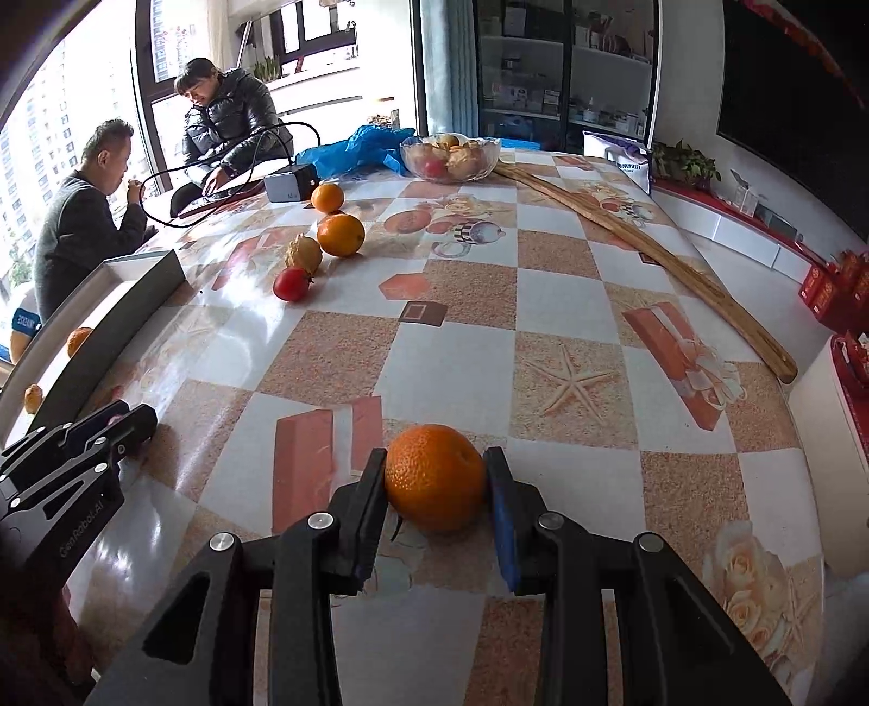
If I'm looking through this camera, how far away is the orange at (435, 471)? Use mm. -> 93
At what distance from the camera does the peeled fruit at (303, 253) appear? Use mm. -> 207
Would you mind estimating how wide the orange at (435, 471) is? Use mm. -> 31
